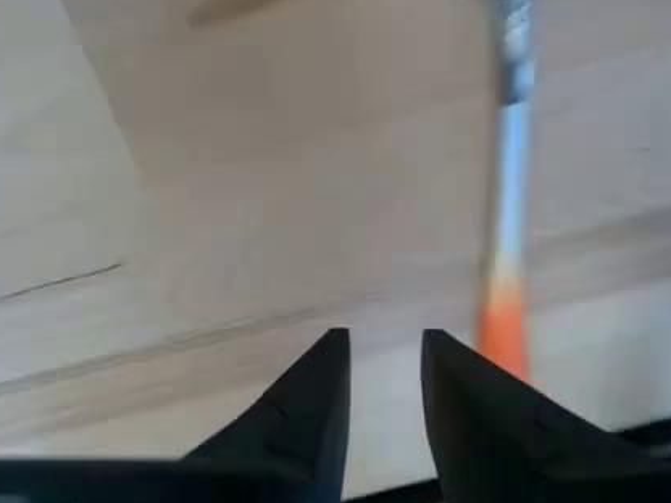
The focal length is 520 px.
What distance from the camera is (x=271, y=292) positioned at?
14.5 centimetres

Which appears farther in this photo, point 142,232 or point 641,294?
point 641,294

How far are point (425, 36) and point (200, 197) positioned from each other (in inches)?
2.52

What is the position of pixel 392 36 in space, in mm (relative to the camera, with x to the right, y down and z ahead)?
(12, -47, 114)

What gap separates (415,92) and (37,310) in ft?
0.373

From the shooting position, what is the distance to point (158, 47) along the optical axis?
11.1cm

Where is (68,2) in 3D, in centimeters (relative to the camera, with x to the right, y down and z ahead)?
(-5.4, -5.0, 10.5)

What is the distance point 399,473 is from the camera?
7.51 inches

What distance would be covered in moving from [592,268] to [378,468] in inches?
4.00

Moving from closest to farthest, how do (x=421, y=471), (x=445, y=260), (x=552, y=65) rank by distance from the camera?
(x=552, y=65)
(x=445, y=260)
(x=421, y=471)

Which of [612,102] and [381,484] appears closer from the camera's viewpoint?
[612,102]

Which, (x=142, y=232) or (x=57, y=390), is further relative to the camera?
(x=57, y=390)

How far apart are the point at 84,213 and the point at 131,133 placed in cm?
2.5

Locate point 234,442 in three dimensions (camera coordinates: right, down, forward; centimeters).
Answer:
(-1.2, 2.2, 6.0)

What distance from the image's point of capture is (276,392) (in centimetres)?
7.3

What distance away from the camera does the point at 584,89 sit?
124 mm

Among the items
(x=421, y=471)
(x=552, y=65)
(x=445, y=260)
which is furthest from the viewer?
(x=421, y=471)

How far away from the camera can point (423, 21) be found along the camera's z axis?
0.370ft

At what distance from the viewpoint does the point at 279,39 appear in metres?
0.112

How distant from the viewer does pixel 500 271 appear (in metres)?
0.148

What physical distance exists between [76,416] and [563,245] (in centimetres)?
15.5

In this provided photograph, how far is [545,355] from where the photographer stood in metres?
0.167

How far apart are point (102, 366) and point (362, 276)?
8.1 centimetres
